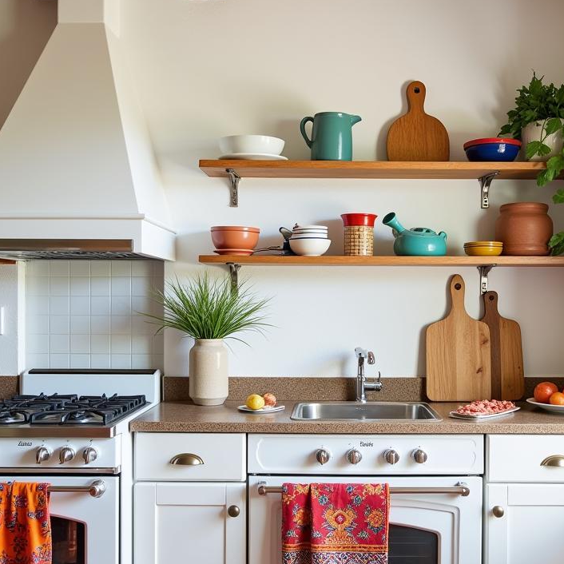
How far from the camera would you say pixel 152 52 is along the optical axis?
9.22 feet

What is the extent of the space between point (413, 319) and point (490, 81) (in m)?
1.00

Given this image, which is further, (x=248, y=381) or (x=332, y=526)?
(x=248, y=381)

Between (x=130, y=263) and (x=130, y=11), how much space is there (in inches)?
39.7

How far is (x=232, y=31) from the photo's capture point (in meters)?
2.79

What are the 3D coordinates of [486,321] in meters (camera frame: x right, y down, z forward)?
(0.82, 0.16, 2.64)

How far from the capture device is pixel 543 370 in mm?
2634

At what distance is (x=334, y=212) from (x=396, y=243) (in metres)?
0.32

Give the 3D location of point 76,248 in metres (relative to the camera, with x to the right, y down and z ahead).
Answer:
(-0.69, -0.11, 2.35)

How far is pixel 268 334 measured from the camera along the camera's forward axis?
2.73 m

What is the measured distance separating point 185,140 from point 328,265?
2.54 feet

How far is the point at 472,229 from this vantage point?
2.68 metres

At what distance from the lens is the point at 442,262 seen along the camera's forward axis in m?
2.47

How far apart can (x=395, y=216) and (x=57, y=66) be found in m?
1.37

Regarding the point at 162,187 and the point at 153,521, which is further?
the point at 162,187

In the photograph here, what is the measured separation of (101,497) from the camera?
212cm

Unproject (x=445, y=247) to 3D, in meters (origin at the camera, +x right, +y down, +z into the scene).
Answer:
(0.62, -0.13, 2.53)

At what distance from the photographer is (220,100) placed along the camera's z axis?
2.78 metres

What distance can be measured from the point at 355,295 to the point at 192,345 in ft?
2.26

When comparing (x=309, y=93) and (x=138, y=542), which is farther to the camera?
(x=309, y=93)

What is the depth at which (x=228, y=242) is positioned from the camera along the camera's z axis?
2534mm
